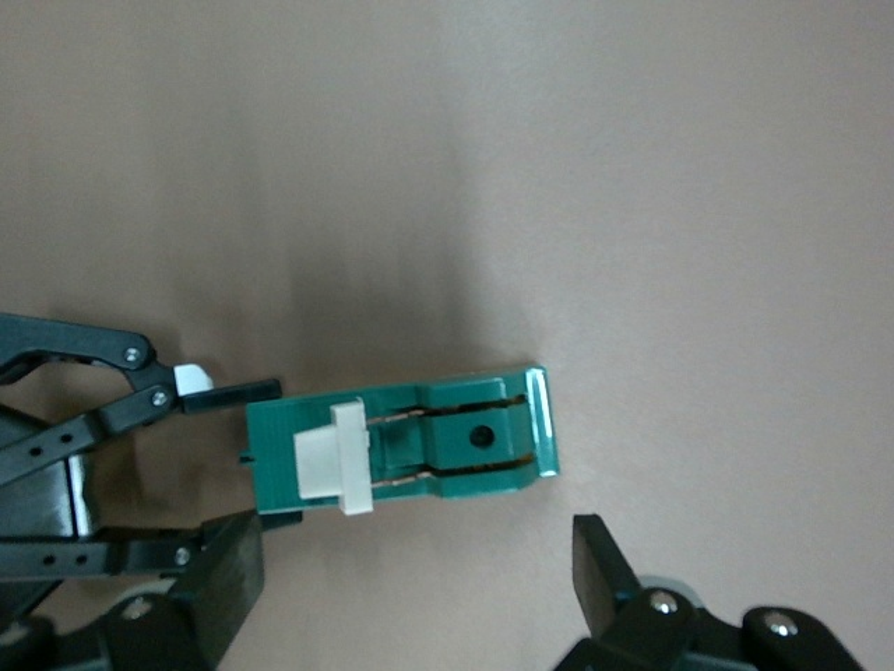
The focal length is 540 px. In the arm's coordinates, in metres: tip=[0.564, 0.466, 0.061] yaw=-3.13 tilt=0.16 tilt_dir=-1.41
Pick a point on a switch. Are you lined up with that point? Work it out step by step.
Switch: pixel (463, 439)
Spot straight below the gripper: (423, 500)
Offset right in the picture ≈ 0.015 m
Offset up in the picture ≈ 0.025 m
Picture right, in the arm's axes = (cos(yaw), sin(yaw)) = (cos(-3.13), sin(-3.13)) = (-1.000, -0.012)
Picture up, in the arm's axes = (-sin(yaw), cos(yaw)) = (0.012, -1.000)
Move = offset right × picture right + offset up × picture up = 0.015 × (-1.000, -0.012) + 0.025 × (0.012, -1.000) = (-0.015, -0.025) m
New position = tip + move = (0.564, 0.466) + (-0.015, -0.025) = (0.549, 0.441) m
Distance to move = √((-0.015)² + (-0.025)²) = 0.029 m
Lined up (within 0.02 m)? 0.029 ≥ 0.02, so no
